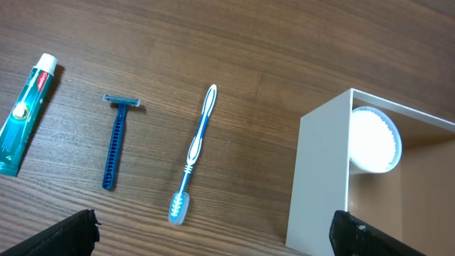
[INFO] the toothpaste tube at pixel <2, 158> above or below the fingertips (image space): Above
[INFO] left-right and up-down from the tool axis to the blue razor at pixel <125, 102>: 10.9 centimeters left, 2.1 centimeters down
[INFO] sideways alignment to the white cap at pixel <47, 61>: 19.7 centimeters left
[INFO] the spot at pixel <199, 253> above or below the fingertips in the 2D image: Below
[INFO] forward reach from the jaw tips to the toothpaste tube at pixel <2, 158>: 15.2 centimeters
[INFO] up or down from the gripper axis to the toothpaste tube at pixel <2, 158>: Down
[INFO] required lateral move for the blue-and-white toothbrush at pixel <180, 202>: Left
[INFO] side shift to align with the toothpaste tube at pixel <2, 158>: 22.8 centimeters left
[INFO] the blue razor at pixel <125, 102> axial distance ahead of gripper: 21.5 centimeters
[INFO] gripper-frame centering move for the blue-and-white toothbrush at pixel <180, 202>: 3.9 centimeters left, 11.7 centimeters down
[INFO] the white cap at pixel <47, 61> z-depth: 28.6 centimeters
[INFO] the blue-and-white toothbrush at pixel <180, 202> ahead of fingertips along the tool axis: 14.4 centimeters
